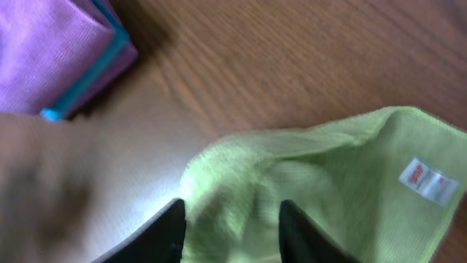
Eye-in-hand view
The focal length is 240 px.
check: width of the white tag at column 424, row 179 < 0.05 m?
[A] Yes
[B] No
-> A
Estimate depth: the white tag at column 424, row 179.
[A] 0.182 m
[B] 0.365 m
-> A
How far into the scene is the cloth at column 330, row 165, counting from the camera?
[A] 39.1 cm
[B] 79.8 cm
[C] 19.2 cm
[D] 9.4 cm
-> C
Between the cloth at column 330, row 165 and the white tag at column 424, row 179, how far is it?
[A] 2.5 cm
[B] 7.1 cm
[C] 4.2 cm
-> B
